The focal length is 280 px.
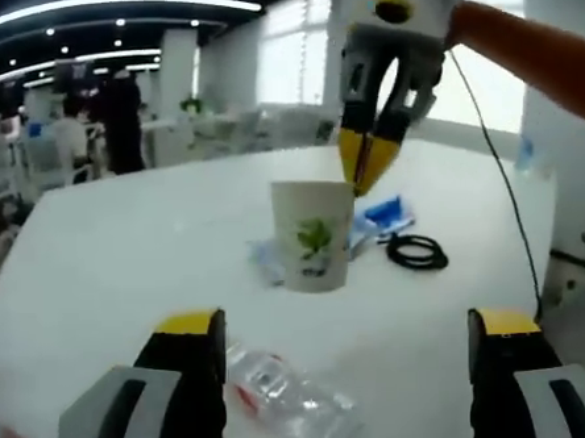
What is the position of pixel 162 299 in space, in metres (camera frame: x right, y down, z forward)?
(-0.185, 0.114, 0.352)

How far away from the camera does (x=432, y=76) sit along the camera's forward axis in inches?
6.63

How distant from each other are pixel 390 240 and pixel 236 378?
37.4 cm

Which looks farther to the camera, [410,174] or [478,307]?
[410,174]

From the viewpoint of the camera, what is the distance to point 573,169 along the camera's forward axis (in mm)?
1265

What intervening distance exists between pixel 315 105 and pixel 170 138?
1849mm

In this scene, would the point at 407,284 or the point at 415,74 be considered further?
the point at 407,284

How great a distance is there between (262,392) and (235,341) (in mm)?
115

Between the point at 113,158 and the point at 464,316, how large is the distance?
282.3cm

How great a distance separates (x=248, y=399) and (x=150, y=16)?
569.5 cm

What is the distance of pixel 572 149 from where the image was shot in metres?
1.238

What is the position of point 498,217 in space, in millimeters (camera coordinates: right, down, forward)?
(527, 8, 581)

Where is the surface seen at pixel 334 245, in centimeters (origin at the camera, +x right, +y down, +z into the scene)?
(2.9, 1.8, 19.4)

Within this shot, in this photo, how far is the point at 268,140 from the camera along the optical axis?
2936 millimetres

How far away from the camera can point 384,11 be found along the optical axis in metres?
0.138

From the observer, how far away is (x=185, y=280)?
0.394 metres

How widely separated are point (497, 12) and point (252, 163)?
0.981m

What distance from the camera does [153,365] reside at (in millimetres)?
69

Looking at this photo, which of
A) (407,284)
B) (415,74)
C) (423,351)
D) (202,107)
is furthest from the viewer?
(202,107)

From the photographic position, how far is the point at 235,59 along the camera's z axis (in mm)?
4752

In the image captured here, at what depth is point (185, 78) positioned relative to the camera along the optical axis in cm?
491.9

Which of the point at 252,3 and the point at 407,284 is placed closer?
the point at 407,284

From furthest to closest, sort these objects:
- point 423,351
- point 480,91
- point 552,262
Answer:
point 480,91, point 552,262, point 423,351
